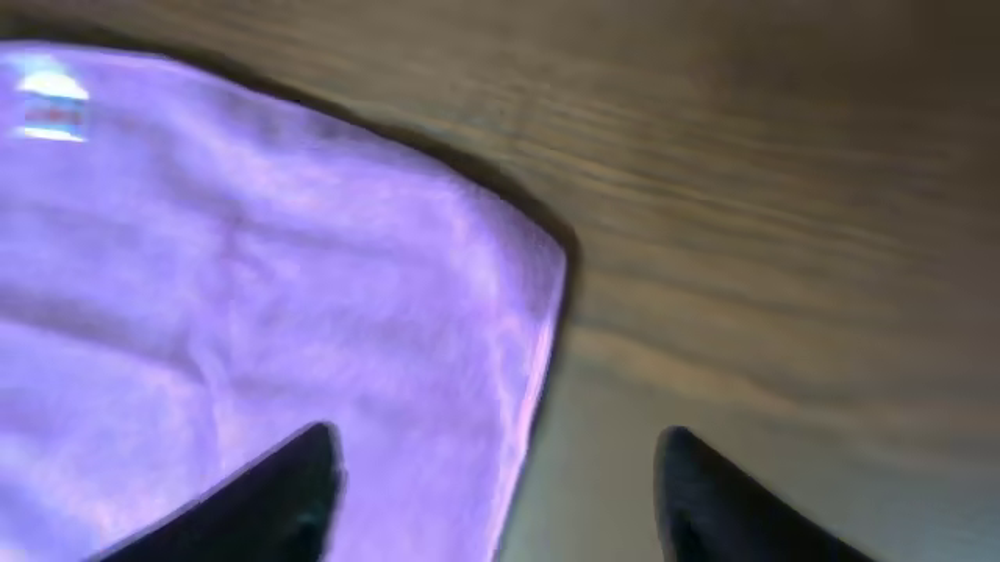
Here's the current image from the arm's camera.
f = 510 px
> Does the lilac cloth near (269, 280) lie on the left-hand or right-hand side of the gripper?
left
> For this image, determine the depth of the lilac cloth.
9.4 inches
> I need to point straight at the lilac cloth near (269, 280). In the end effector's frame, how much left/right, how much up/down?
4.2 inches left and 1.1 inches down
